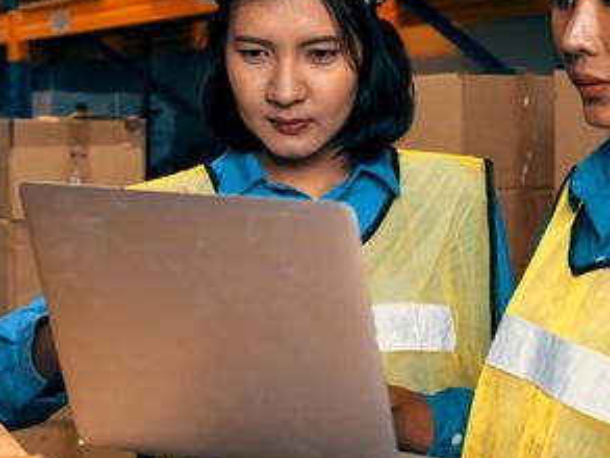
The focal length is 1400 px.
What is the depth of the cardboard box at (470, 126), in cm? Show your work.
Endpoints: (403, 138), (553, 138)
True size ≈ 33.5 cm
Size in the image = 553 - 403 = 150 px
Distance from the camera = focal length * true size / size in the image = 1400 * 33.5 / 150 = 312.7 cm
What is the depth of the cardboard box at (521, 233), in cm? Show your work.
Endpoints: (520, 188), (520, 278)
True size ≈ 20.1 cm
Size in the image = 278 - 188 = 90 px
Distance from the camera = focal length * true size / size in the image = 1400 * 20.1 / 90 = 312.7 cm
